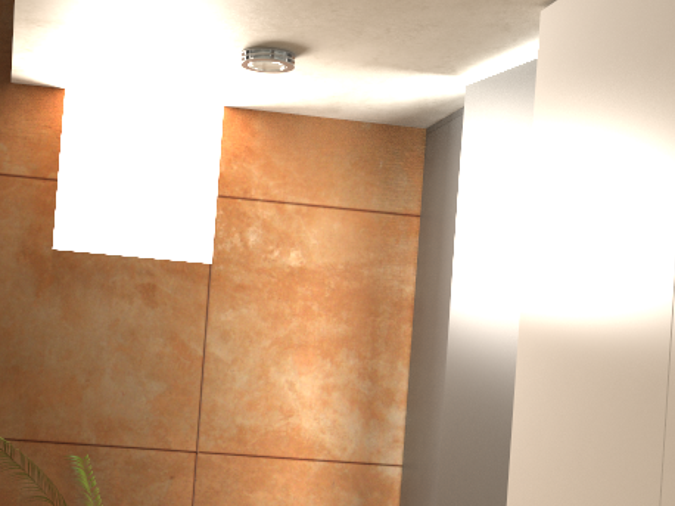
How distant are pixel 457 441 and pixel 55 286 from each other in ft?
5.33

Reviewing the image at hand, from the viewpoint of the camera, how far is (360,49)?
4125 mm

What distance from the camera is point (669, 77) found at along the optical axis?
287 centimetres

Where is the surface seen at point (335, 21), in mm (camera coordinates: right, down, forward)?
(-11, -662, 3843)

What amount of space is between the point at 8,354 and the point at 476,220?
5.85 ft

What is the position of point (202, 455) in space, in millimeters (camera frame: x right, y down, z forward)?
(-506, 759, 4860)

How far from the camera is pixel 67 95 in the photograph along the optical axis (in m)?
4.97

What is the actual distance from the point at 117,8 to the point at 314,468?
199 centimetres

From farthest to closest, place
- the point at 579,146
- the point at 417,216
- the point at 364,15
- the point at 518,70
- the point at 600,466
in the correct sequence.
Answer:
the point at 417,216
the point at 518,70
the point at 364,15
the point at 579,146
the point at 600,466

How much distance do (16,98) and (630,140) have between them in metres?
2.59

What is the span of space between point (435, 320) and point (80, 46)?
1.62 m

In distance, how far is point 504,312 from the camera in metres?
4.00

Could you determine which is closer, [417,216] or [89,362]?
[89,362]

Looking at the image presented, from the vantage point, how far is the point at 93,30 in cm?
406

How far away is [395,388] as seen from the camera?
5.08 metres

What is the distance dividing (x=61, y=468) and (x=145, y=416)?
0.37m

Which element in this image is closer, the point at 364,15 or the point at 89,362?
the point at 364,15

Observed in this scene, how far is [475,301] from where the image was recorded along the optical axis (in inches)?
164

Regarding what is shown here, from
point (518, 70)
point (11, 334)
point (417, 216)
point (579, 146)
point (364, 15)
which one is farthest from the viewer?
point (417, 216)

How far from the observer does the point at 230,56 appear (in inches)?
169

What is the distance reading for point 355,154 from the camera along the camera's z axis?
512 centimetres

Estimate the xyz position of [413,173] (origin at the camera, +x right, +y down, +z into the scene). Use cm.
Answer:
(29, -31, 517)

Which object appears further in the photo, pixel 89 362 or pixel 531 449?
pixel 89 362
